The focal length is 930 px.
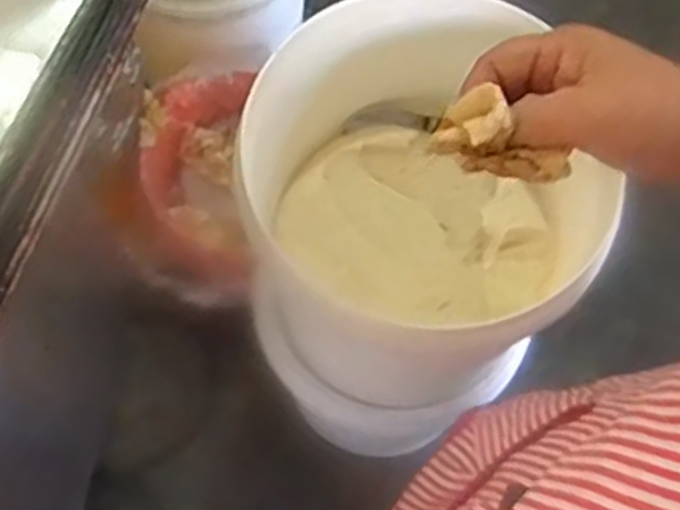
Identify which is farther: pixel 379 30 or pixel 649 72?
pixel 379 30

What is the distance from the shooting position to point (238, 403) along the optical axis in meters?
1.28

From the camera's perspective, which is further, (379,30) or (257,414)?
(257,414)

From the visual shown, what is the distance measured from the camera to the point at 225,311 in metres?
1.24

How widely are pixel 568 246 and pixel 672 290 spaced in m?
0.45

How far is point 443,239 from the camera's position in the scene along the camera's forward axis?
89.3cm

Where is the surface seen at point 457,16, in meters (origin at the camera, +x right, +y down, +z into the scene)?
(0.097, -0.198, 0.767)

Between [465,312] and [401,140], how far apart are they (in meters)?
0.18

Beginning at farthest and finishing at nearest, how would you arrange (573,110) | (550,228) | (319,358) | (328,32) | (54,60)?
1. (319,358)
2. (550,228)
3. (328,32)
4. (54,60)
5. (573,110)

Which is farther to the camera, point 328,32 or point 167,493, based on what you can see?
point 167,493

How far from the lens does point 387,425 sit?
1038 mm

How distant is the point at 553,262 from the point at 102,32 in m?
0.51

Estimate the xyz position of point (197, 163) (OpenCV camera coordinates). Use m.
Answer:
(-0.192, -0.123, 1.255)

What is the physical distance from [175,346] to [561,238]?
2.331ft

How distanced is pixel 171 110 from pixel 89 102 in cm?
72.1

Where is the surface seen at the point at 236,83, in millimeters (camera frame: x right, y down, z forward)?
(-135, -225, 1216)

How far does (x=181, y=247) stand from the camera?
120.2cm

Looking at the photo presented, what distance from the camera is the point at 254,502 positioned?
4.202 ft

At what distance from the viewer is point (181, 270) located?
121.8cm

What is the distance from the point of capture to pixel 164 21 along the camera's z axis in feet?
3.91

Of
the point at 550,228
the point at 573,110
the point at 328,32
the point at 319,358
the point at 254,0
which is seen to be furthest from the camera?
the point at 254,0

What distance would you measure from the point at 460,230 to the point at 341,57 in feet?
0.72

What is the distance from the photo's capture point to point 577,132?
1.381 feet
